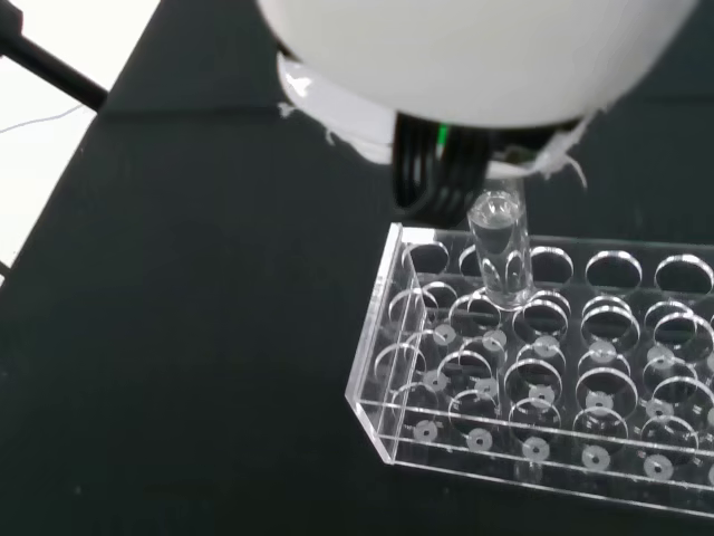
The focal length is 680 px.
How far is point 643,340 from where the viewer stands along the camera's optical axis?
0.304 metres

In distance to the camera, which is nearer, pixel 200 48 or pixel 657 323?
pixel 657 323

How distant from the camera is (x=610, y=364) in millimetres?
301

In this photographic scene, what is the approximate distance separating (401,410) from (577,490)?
79mm

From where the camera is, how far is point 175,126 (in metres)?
0.466

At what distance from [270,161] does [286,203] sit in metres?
0.039

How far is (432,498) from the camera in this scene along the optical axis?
0.290 meters

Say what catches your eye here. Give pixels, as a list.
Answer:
- tube [499,249]

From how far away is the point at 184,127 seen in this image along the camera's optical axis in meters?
0.463

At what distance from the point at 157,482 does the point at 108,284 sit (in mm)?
131

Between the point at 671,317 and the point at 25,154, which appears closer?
the point at 671,317

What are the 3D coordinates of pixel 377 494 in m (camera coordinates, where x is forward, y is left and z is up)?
(0.296, -0.008, -0.098)

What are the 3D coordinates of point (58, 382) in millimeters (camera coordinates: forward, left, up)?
(369, 162, -61)

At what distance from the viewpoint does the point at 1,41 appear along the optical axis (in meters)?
0.462

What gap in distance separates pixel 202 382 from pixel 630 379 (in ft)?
0.668

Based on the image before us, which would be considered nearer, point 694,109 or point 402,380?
point 402,380

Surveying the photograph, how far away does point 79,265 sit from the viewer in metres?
0.414

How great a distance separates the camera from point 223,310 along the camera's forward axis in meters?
0.370
